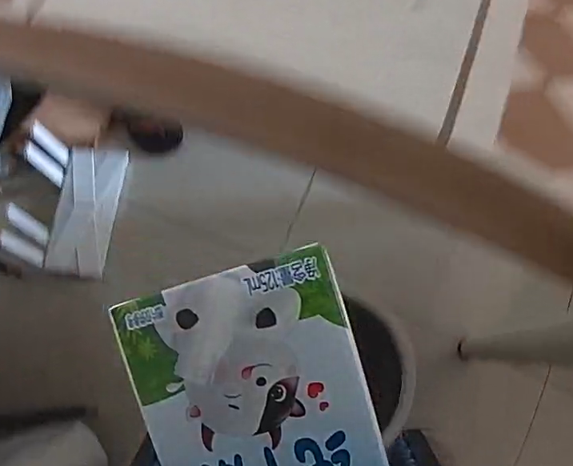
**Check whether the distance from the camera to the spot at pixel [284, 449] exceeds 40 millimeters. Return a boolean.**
True

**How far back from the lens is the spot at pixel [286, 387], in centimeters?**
9.6 centimeters.

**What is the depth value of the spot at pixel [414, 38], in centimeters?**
24.0 centimeters.

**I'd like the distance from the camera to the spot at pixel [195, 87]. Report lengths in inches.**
9.4 inches.

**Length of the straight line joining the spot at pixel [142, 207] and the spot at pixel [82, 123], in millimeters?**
253 millimeters.

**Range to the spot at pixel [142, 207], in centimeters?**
111.6 centimeters.

